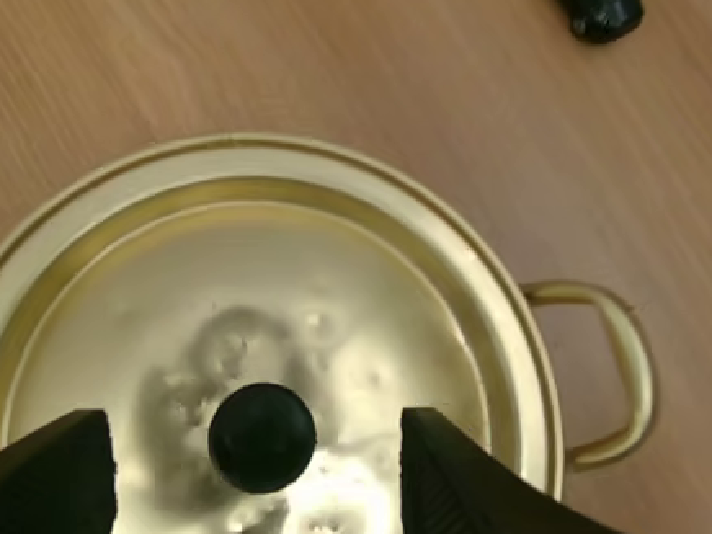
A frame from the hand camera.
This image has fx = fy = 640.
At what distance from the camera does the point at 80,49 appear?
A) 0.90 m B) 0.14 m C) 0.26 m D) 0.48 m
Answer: C) 0.26 m
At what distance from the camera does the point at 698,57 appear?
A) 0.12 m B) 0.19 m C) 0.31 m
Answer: C) 0.31 m
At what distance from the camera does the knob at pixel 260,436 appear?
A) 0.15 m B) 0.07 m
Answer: A) 0.15 m
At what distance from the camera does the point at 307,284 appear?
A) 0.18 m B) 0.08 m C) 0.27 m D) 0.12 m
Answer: A) 0.18 m
